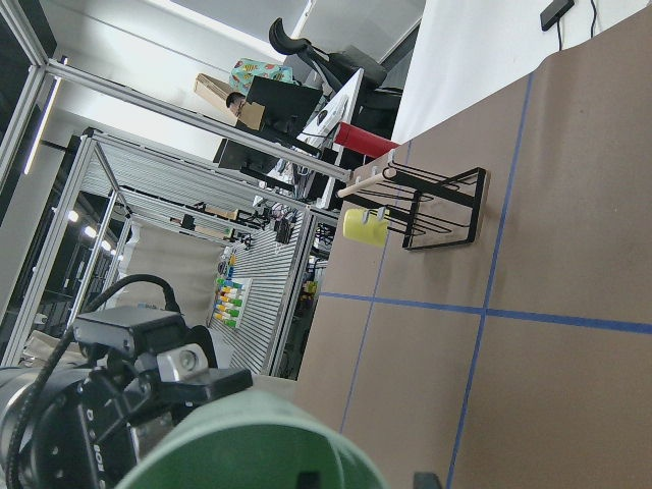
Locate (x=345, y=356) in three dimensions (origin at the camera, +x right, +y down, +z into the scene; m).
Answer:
(0.047, 0.273, 1.133)

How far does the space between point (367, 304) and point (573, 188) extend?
58.3cm

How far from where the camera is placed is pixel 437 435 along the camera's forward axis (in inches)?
28.35

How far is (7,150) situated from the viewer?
49.71 inches

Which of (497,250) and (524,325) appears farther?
(497,250)

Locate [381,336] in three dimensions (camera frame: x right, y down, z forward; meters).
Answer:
(0.116, 0.197, 0.987)

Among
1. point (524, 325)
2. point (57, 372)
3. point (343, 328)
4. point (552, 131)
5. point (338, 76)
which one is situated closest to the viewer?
point (57, 372)

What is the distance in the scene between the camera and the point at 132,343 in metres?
0.251

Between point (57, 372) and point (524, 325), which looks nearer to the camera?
point (57, 372)

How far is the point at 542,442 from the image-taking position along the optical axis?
53.9 cm

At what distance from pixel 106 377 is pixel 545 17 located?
101.2 centimetres

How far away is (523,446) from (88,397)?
0.500 meters

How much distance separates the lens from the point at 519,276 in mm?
652

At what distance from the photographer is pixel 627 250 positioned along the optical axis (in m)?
0.507

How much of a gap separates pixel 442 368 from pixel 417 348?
91mm

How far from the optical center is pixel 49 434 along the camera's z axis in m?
0.259

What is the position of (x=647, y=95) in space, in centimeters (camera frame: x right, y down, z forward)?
(37.0, -17.0, 53.9)

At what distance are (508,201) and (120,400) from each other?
0.626m

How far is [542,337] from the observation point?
0.583 m

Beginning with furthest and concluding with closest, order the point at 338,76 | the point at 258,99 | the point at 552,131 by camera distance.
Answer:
the point at 338,76, the point at 258,99, the point at 552,131

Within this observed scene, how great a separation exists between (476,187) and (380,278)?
356mm

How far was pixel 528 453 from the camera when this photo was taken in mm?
553

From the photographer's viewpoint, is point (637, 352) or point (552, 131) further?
point (552, 131)
